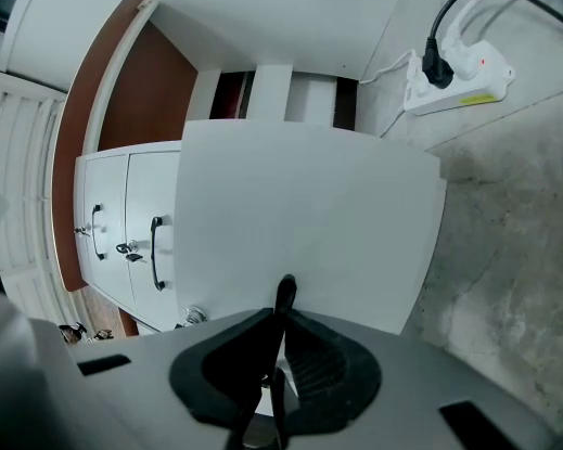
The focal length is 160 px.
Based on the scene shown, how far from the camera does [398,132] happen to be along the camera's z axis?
10.60 inches

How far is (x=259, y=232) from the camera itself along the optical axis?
0.108 metres

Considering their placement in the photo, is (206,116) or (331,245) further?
(206,116)

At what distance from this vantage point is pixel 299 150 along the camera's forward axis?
4.01 inches

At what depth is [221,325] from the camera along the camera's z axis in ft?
0.252

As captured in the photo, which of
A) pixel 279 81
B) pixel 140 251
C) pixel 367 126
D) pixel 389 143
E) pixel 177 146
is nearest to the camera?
pixel 389 143

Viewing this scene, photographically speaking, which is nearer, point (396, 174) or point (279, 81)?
point (396, 174)

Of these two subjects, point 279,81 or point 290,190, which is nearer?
point 290,190

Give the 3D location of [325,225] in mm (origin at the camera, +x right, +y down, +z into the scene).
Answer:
(29, 0, 106)

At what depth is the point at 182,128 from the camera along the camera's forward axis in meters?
0.595

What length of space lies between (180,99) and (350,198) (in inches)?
31.69

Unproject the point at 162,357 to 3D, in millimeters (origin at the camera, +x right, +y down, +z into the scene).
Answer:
(-44, 48, 41)

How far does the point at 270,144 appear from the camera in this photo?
104 mm

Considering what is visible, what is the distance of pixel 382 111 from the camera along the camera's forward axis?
13.48 inches

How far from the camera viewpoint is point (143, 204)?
0.665ft

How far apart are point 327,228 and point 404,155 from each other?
78mm

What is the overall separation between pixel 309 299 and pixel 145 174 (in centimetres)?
27.1

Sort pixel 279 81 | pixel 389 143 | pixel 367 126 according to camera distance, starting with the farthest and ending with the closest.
pixel 279 81 → pixel 367 126 → pixel 389 143

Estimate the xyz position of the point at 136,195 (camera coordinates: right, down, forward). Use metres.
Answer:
(-0.226, -0.047, 0.203)

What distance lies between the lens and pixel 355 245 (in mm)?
105

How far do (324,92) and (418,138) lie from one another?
1.899 feet

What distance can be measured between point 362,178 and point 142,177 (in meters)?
0.283
